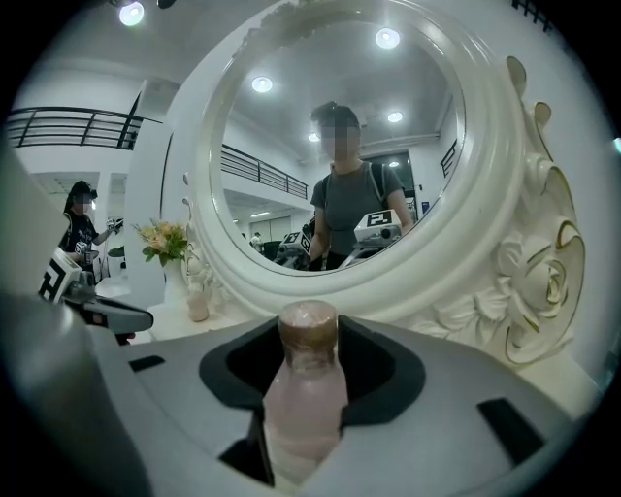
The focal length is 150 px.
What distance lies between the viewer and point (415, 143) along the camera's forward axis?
3.872m

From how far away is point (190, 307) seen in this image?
216 millimetres

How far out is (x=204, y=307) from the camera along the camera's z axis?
0.756 ft

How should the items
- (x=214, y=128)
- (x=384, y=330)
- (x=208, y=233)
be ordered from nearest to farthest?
1. (x=384, y=330)
2. (x=208, y=233)
3. (x=214, y=128)

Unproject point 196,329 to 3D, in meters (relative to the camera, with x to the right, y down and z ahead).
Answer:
(-0.198, 0.143, 0.197)

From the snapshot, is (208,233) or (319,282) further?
(208,233)

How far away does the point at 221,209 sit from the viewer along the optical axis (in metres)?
0.258

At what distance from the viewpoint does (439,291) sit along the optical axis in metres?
0.079

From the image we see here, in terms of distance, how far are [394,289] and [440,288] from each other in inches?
1.27

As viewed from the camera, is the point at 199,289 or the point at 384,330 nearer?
the point at 384,330

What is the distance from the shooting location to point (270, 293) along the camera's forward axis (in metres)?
0.153

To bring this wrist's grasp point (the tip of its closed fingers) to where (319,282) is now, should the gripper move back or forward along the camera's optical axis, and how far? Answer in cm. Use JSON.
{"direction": "forward", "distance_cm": 2.8}

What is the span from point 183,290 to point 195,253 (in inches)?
7.50

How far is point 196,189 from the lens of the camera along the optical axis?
9.44 inches

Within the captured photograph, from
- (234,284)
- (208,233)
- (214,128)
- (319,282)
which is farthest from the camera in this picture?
(214,128)

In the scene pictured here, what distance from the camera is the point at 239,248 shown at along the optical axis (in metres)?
0.224

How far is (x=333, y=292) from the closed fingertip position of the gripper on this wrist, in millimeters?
33

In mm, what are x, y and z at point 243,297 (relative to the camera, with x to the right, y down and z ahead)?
(-89, 67, 179)

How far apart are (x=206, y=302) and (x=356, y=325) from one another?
0.286 meters

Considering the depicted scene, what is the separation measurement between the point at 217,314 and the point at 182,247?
22.6cm

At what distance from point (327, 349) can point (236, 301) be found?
179mm

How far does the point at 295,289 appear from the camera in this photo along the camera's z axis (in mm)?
141

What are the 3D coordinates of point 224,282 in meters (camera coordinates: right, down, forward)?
(-0.130, 0.054, 0.201)

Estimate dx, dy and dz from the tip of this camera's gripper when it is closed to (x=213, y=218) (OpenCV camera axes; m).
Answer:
(-0.171, -0.106, 0.134)

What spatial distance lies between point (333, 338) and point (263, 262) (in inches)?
6.00

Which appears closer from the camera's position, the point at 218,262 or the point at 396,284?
the point at 396,284

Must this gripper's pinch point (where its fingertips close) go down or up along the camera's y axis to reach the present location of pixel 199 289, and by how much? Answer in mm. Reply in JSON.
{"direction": "down", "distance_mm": 44}
